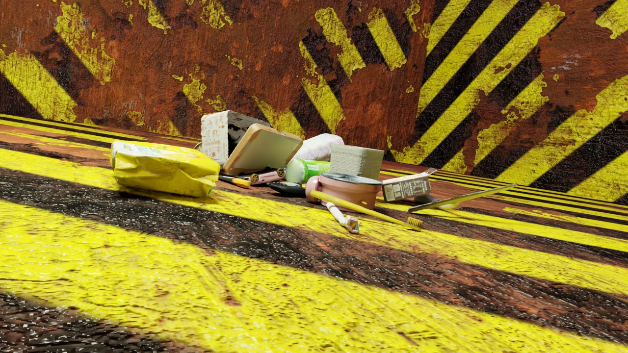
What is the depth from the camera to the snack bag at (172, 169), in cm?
76.7
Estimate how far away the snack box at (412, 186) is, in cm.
104.4
